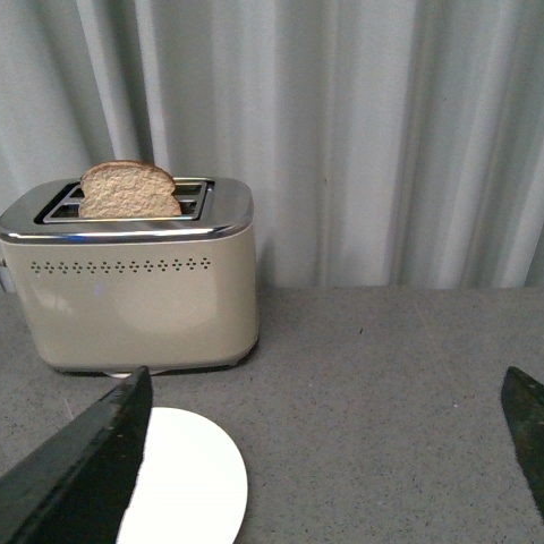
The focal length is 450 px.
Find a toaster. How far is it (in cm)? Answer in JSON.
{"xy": [134, 289], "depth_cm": 44.3}
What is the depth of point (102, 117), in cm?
57.0
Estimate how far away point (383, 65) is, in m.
0.52
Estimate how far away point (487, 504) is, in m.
0.37
